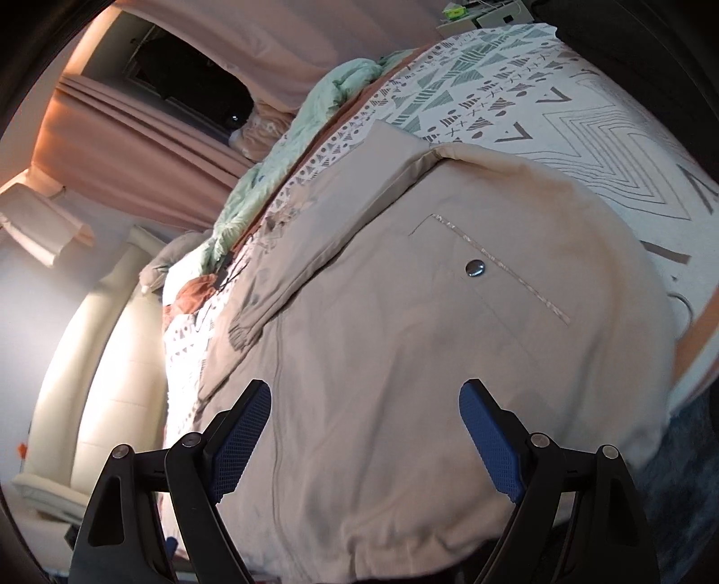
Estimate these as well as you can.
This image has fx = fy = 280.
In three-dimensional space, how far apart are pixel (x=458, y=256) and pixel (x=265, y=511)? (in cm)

28.0 cm

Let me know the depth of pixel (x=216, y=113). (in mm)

1328 mm

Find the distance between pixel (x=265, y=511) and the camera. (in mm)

199 mm

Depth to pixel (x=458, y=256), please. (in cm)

19.2 cm

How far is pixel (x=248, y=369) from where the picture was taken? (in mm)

380 mm

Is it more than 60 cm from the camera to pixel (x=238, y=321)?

No

